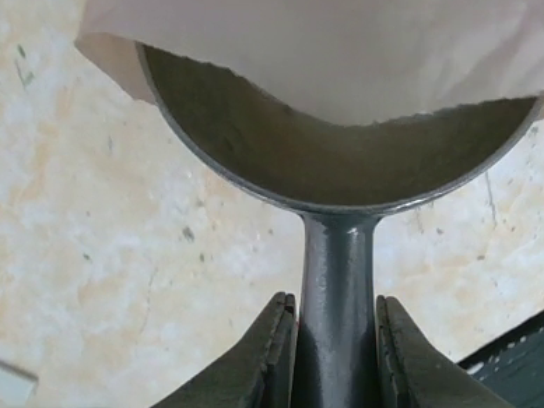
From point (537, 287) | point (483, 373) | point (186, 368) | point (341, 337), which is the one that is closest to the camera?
point (341, 337)

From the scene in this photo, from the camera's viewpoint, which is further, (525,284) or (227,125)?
(525,284)

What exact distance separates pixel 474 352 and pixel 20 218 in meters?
0.282

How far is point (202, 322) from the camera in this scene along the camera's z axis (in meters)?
0.376

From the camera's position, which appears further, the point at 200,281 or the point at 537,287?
the point at 200,281

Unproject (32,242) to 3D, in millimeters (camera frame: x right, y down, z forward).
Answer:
(-141, 23, 375)

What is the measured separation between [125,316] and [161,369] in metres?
0.043

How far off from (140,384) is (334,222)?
318 mm

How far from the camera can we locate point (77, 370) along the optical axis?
40.7cm

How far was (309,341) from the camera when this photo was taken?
0.391 ft

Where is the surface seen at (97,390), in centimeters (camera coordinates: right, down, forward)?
(-11.5, 12.5, 41.0)

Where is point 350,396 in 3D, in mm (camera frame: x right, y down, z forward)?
(15, 36, 111)

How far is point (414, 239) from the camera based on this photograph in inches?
13.05

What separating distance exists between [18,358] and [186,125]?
1.107 feet

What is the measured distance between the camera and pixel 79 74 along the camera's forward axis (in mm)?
331

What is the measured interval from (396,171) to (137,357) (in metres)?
0.304

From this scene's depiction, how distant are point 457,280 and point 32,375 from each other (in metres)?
0.285

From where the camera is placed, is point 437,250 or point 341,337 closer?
point 341,337

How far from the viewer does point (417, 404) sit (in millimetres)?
81

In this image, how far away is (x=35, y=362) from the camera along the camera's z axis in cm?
41.0

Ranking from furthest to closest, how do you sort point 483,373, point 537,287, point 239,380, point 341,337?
point 483,373 > point 537,287 > point 341,337 > point 239,380

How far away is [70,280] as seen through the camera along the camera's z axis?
14.98 inches

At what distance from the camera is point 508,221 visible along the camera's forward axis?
0.318m
